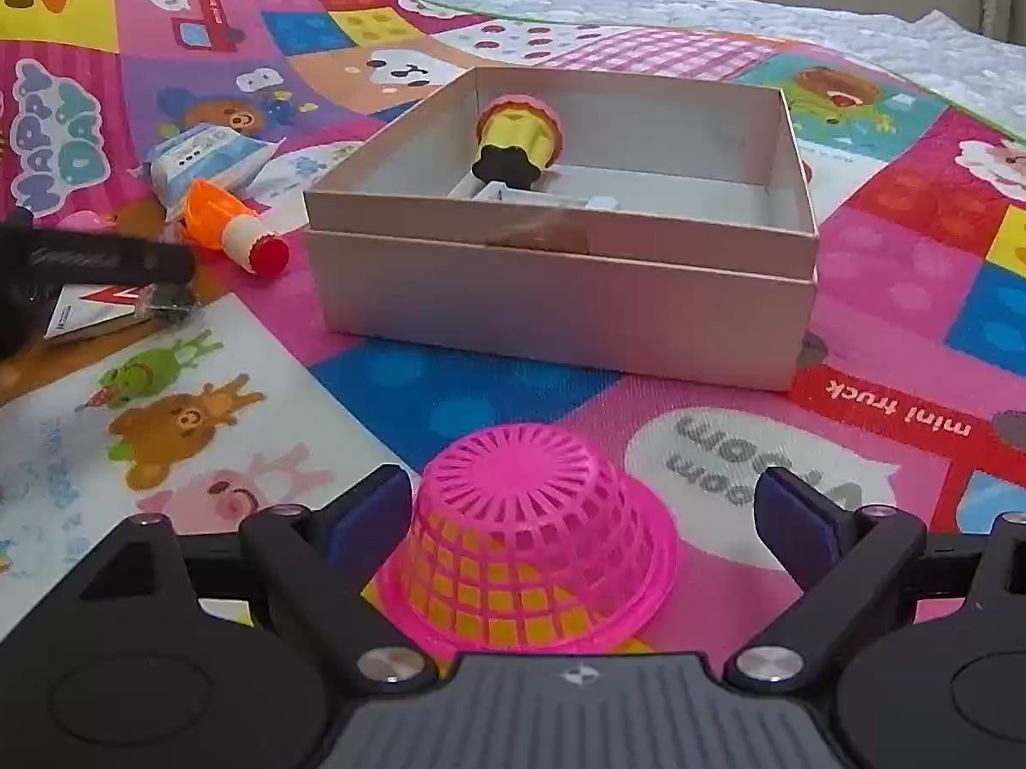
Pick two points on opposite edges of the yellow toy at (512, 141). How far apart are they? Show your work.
True size ≈ 5.0 cm
Opposite edges: (476, 137), (561, 148)
Size in pixels = √((561 - 476)² + (148 - 137)²) = 86 px
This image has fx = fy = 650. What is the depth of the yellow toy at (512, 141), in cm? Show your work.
Distance = focal length · true size / size in pixels = 650 · 5.0 / 86 = 37.8 cm
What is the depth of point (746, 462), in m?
0.207
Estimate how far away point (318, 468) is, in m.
0.205
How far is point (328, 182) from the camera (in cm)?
24.7
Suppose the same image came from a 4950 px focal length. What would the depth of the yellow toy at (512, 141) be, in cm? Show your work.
Distance = focal length · true size / size in pixels = 4950 · 5.0 / 86 = 287.8 cm
